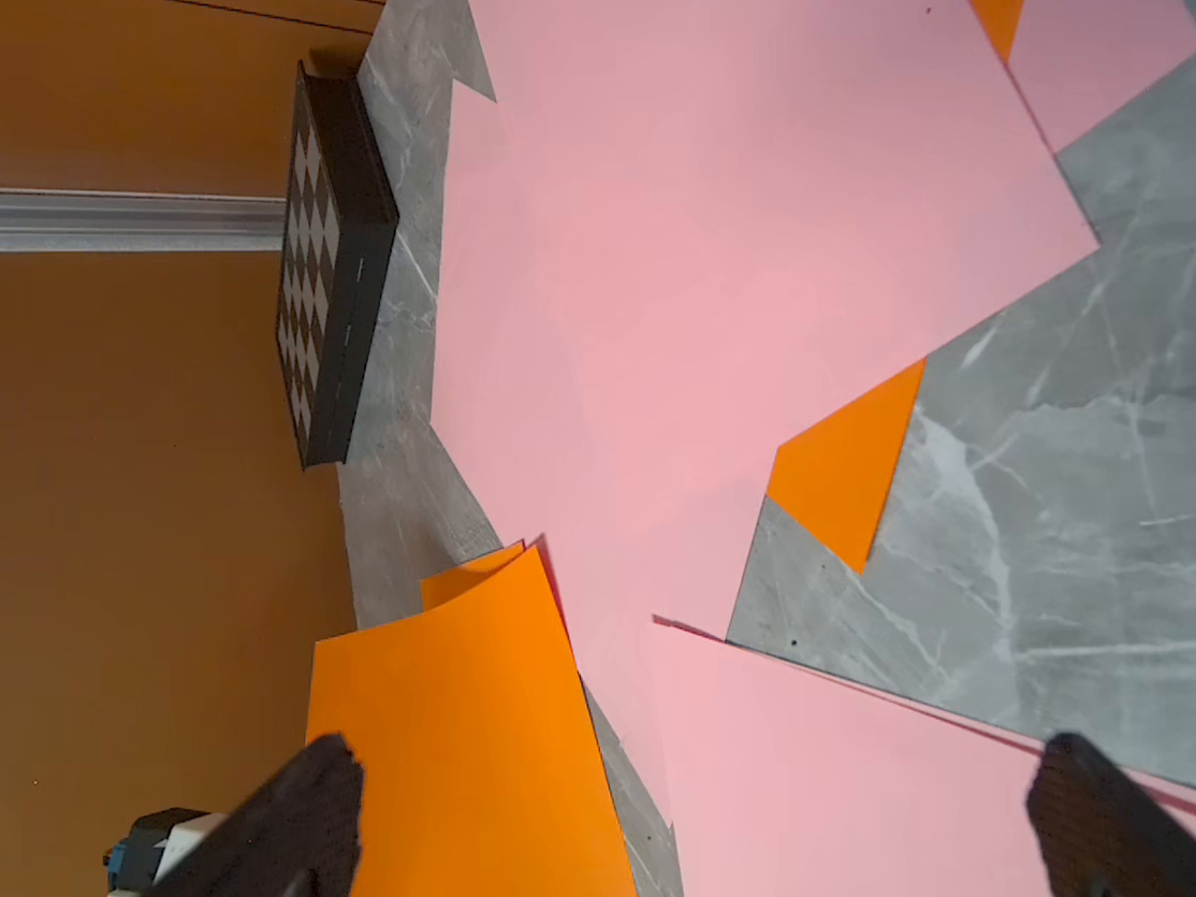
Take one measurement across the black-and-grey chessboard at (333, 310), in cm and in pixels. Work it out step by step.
Real size ~ 32.9 cm
Edge pixels: (321, 462), (353, 79)
Size in the image = sqrt((353 - 321)**2 + (462 - 79)**2) = 384 px
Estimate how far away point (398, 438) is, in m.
0.560
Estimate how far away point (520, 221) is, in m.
0.355
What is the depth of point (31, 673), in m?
0.634
